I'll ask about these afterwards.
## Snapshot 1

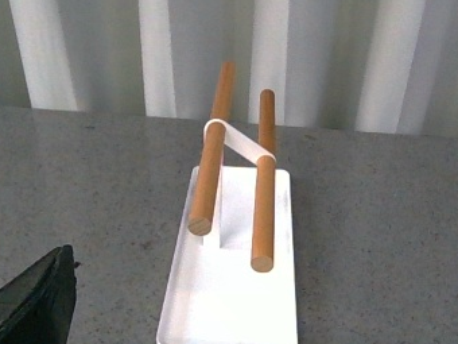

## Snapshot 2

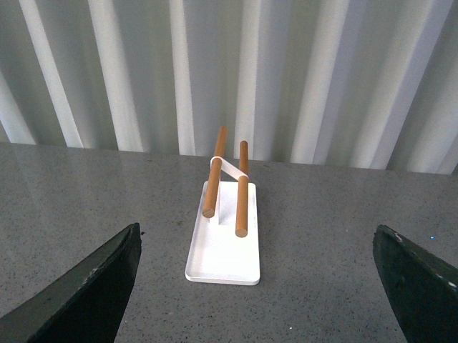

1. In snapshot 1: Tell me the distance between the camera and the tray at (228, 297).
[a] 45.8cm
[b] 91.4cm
a
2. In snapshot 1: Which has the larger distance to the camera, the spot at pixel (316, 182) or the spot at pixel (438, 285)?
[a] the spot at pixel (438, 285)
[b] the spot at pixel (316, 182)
b
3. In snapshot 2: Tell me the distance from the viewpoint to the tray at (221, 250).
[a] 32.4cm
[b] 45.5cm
b
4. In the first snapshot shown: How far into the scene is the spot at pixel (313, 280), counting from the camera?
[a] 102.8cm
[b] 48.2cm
b
